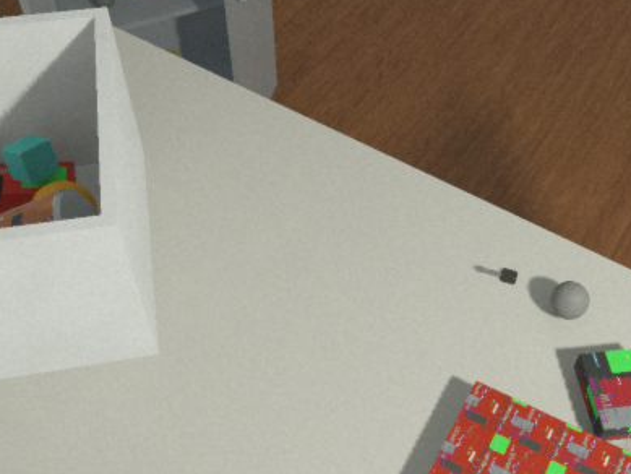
**What's the depth to the block at column 30, row 159? (in millimetres)**
Approx. 967 millimeters

**What's the depth to point column 515, row 392? (in millimetres)**
Approx. 884 millimeters

**What's the depth to the box at column 622, row 395? (in millimetres)**
Approx. 848 millimeters

**What's the depth to the ball at column 570, row 301? (in millimetres)**
Approx. 908 millimeters

**What's the depth to point column 555, row 460? (in millimetres)**
Approx. 807 millimeters

**What's the depth to point column 187, row 218? (in millimetres)**
Approx. 1035 millimeters

**So is point column 467, row 245 further from the camera than 2200 millimeters, would you say? Yes or no?**
No

**Tell me how far into the scene point column 257, row 370 sits, measured from the camera. (in millimetres)**
Approx. 905 millimeters

